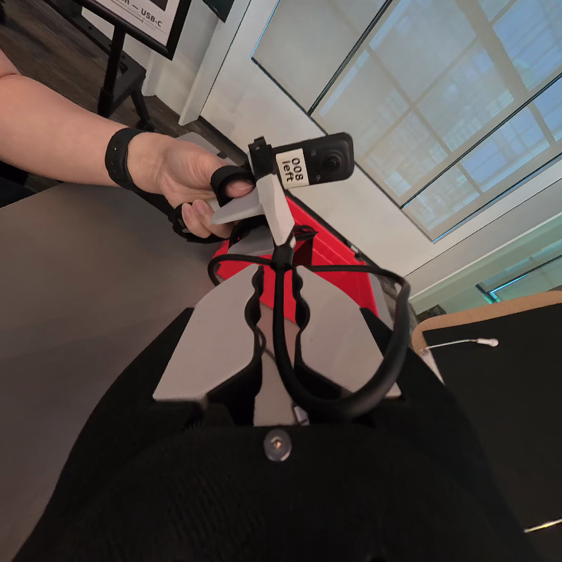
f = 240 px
Quick one: depth of pixel (462, 40)? Say it as you would aloud. Answer: Two hundred two centimetres.
Quick one: depth of pixel (365, 404)? Say it as you would aloud. Answer: Six centimetres.
Quick one: depth of pixel (512, 255)? Say it as you would aloud. Answer: Two hundred seventy-eight centimetres.
